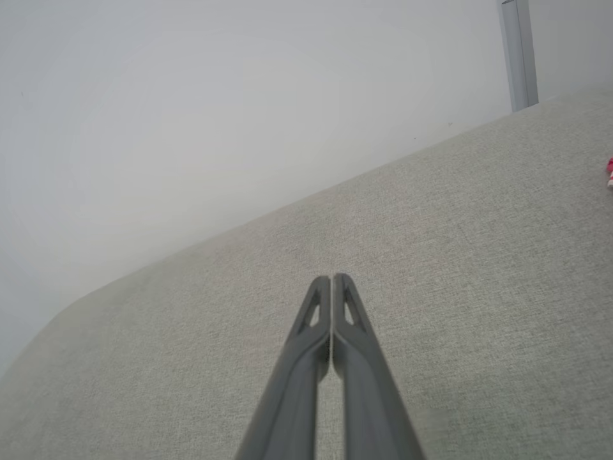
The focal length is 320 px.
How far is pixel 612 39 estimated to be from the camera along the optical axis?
1.554 ft

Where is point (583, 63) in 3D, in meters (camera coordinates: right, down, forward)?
(0.470, -0.284, 0.496)

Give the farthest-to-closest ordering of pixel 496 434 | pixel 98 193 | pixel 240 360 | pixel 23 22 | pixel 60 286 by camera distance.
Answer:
pixel 60 286
pixel 98 193
pixel 23 22
pixel 240 360
pixel 496 434

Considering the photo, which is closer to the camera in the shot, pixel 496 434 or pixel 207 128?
pixel 496 434

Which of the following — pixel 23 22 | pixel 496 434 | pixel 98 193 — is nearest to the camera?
pixel 496 434

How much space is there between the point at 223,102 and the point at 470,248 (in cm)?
49.3

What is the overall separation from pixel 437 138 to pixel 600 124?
0.307m

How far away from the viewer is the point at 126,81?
1.827 feet

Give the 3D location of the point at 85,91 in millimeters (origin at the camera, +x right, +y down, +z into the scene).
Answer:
(-391, -246, 571)

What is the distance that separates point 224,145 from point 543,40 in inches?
22.57

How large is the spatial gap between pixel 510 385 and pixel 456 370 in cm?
2.8

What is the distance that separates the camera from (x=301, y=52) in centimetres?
51.2

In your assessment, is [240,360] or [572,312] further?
[240,360]

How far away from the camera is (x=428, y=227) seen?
0.886ft

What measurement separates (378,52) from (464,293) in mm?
443

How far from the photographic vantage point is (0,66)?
0.543 meters

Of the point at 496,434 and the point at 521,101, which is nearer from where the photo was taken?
the point at 496,434

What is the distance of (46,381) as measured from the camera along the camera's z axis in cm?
41.2

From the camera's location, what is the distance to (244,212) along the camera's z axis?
0.702m

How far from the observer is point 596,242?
0.620 feet

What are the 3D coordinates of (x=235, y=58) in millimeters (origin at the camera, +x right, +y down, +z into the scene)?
(-115, -282, 525)

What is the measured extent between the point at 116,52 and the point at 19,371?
534mm

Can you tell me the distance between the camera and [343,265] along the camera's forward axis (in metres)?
0.285
